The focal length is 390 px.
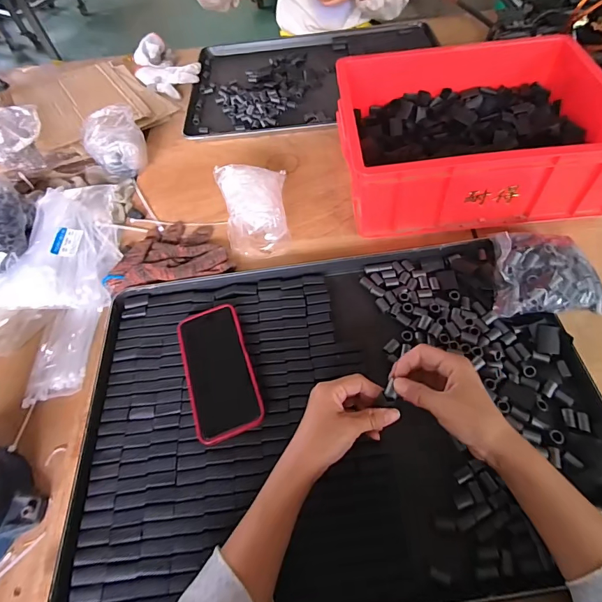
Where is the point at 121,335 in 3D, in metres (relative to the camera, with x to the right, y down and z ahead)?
(-0.246, 0.043, 0.556)

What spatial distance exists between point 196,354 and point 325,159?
0.43m

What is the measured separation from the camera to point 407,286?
54.7 centimetres

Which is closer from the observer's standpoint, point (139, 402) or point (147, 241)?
point (139, 402)

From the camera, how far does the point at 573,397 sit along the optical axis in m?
0.46

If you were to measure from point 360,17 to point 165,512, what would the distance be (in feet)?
4.30

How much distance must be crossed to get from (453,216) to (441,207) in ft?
0.12

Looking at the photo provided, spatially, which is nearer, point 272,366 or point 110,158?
point 272,366

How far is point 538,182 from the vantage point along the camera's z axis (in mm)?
519

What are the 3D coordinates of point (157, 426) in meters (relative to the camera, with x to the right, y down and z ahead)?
(-0.171, 0.145, 0.494)

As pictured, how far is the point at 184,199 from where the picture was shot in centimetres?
69.9

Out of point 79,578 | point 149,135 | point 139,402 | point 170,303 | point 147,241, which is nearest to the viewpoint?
point 79,578

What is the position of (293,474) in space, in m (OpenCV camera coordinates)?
(-0.006, 0.162, 0.394)

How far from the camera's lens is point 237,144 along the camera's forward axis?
2.478 feet

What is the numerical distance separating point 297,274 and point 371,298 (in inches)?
4.52

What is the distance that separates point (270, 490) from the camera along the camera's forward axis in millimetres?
388

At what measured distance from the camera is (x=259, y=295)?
1.858ft

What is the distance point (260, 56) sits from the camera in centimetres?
92.1

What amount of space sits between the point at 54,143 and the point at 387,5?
3.108 ft

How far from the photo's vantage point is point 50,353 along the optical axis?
0.57m

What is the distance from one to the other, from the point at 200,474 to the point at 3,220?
50.9 centimetres

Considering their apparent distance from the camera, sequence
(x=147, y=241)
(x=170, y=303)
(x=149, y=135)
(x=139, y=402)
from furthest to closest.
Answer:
(x=149, y=135) > (x=147, y=241) > (x=170, y=303) > (x=139, y=402)

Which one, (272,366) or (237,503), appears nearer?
(237,503)
